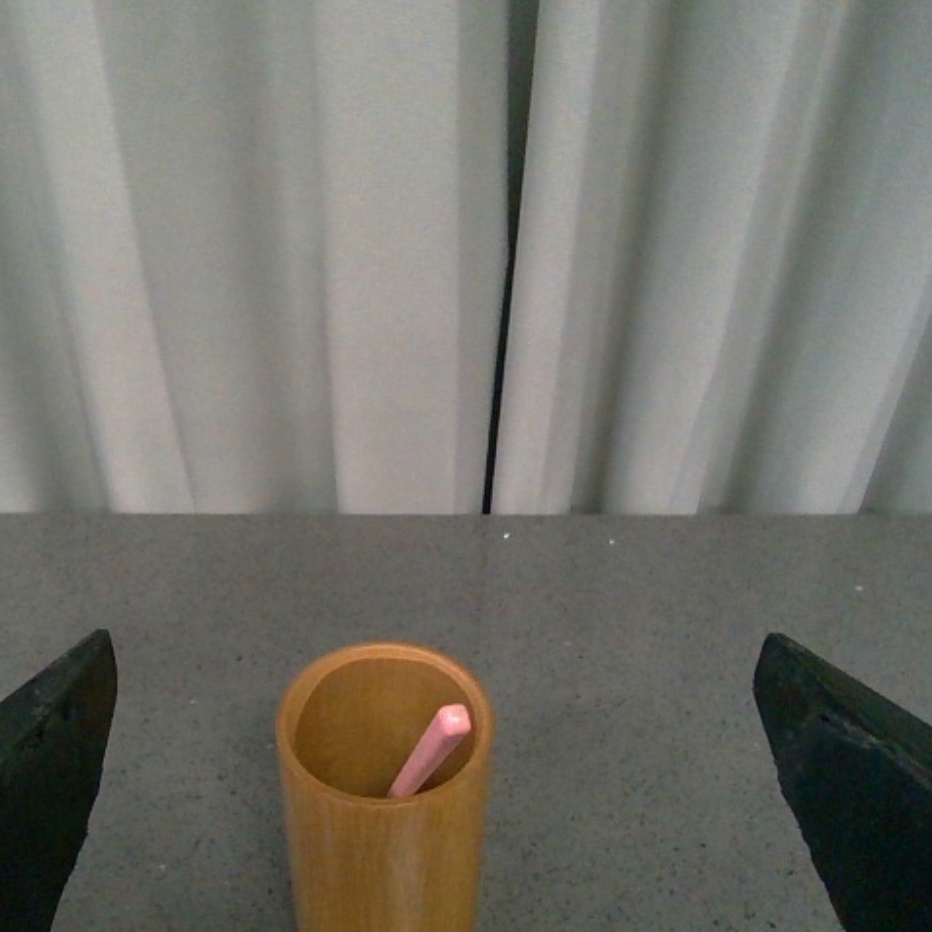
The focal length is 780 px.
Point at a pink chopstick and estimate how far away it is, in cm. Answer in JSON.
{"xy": [448, 727], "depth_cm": 19.3}
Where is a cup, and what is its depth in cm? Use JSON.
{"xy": [383, 868], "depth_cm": 26.7}
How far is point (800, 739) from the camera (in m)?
0.09
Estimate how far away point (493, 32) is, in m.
0.47
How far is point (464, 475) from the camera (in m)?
0.64
